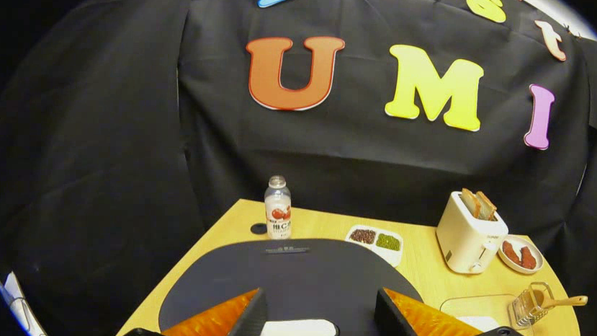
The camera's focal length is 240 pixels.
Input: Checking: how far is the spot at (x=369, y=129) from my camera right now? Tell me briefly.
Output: Around 70.6 centimetres.
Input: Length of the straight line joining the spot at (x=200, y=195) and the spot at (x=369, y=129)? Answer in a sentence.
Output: That's roughly 72.6 centimetres.
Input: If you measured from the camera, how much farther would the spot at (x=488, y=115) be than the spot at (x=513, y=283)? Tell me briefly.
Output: Roughly 23.9 centimetres farther from the camera.
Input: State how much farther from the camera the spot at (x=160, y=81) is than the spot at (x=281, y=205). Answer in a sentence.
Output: My estimate is 17.3 centimetres.
